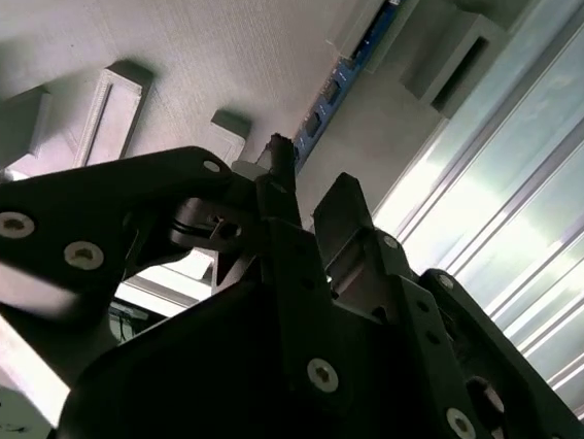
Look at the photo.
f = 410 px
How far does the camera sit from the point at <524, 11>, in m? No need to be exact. 0.16 metres.
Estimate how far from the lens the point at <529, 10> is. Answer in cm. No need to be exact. 16 centimetres.
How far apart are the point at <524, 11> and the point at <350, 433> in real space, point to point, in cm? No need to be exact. 17 centimetres.
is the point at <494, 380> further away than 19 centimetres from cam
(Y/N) N.
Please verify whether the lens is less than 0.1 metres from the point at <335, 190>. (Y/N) N.
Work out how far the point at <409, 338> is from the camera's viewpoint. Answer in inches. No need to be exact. 3 inches.
